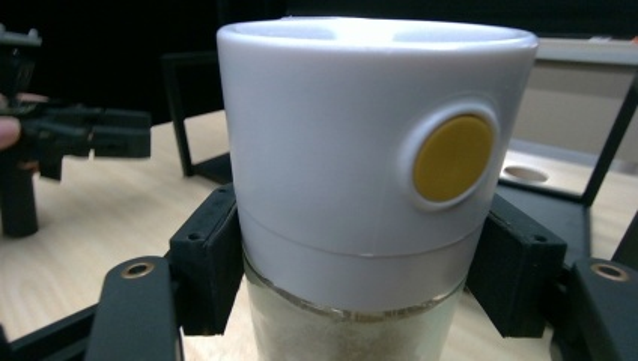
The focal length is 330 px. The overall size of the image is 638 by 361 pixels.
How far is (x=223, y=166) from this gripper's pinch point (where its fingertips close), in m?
0.285

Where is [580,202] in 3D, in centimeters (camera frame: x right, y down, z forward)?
(25.1, 2.1, 31.1)

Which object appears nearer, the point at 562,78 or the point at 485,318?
the point at 485,318

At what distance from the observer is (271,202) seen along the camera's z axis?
0.063 metres

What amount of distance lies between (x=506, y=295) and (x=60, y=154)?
0.943 ft

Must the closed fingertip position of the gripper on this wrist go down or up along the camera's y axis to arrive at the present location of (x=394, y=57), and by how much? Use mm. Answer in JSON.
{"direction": "up", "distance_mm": 23}

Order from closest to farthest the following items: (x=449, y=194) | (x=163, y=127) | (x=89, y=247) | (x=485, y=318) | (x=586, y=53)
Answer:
(x=449, y=194), (x=485, y=318), (x=89, y=247), (x=163, y=127), (x=586, y=53)

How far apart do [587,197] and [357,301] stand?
343mm

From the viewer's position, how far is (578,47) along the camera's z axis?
109.7 cm

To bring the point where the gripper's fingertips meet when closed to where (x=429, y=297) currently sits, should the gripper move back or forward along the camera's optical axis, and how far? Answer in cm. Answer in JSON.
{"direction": "back", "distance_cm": 4.3}

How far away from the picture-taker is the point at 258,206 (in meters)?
0.066

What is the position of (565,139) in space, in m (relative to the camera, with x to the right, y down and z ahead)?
(0.927, -0.156, 1.223)

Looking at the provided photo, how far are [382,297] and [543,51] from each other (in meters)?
1.435

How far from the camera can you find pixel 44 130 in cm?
22.8

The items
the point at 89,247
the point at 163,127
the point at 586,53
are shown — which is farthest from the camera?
the point at 586,53

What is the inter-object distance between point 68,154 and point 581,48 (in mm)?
1433

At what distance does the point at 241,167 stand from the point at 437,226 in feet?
0.131

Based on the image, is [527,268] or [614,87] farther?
[614,87]

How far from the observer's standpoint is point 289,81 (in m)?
0.050

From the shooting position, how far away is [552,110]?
1.214m

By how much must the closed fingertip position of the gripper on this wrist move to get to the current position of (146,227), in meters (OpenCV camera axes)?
(-0.160, 0.035, 0.174)

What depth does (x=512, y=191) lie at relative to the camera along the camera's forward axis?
0.334 metres

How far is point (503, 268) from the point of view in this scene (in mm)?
75

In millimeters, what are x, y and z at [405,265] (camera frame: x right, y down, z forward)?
(17, 16, 63)

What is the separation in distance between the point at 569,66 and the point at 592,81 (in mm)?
88

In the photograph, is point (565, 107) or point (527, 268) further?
point (565, 107)

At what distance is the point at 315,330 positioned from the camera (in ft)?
0.234
